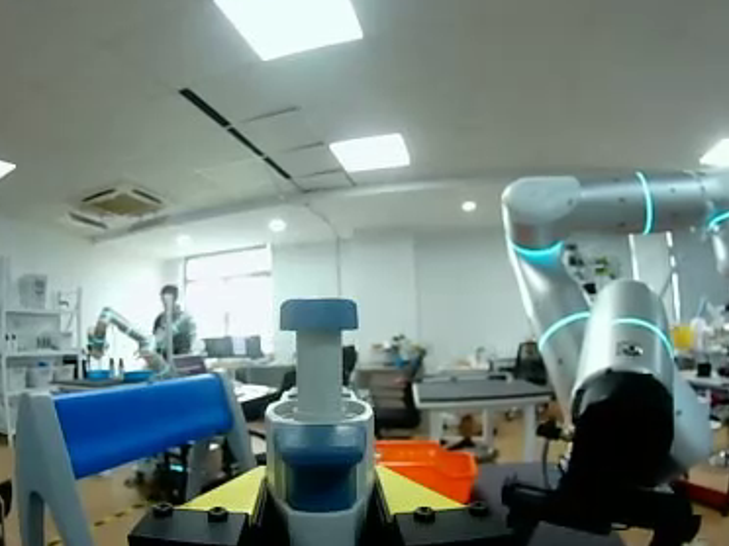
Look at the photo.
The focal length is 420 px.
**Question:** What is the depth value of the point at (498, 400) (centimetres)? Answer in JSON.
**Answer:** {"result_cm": 189.4}

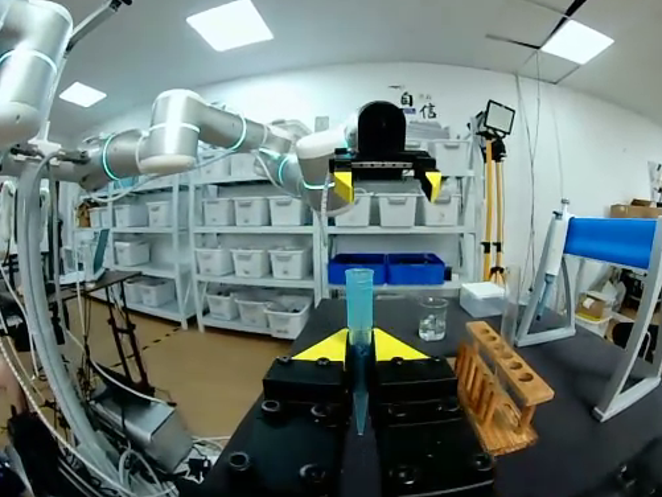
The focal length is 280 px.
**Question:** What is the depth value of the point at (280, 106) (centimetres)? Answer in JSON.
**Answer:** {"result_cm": 254.8}

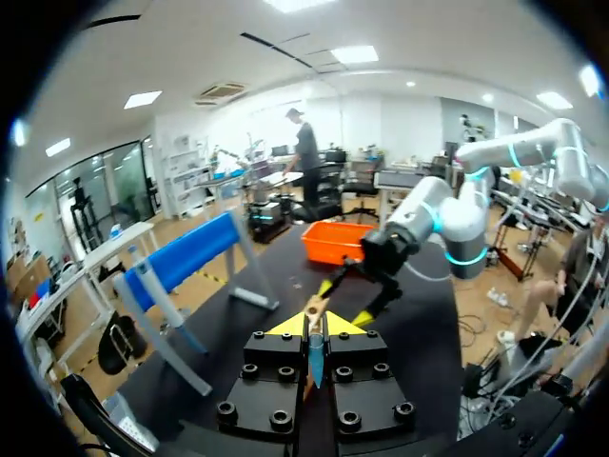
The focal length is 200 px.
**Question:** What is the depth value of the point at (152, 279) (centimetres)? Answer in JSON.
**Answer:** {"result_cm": 22.1}

